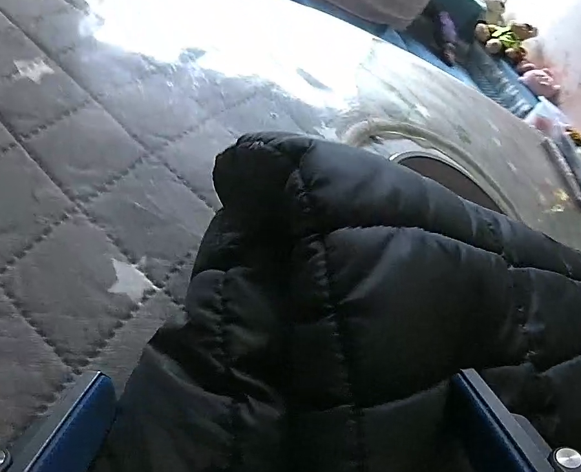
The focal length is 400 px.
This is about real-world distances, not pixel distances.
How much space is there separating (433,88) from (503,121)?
26.3 centimetres

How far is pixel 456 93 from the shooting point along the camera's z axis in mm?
695

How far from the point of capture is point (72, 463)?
7.6 cm

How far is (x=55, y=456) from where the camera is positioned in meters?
0.070

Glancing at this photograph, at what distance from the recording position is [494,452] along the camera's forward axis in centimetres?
7.8

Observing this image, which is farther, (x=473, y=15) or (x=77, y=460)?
(x=473, y=15)

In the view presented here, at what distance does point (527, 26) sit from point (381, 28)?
1330 millimetres

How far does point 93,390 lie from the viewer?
9.4 centimetres

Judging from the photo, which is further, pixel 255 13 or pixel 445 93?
pixel 445 93

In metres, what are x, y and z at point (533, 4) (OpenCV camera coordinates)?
(1.904, -1.828, 2.266)

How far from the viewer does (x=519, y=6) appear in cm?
237.4

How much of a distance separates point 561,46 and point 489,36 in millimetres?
560

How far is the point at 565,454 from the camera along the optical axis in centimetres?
6.3

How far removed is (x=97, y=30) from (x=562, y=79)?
2.902 meters

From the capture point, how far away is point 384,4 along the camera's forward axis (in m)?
2.009

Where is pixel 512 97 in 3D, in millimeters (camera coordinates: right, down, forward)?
(1479, -934, 2221)
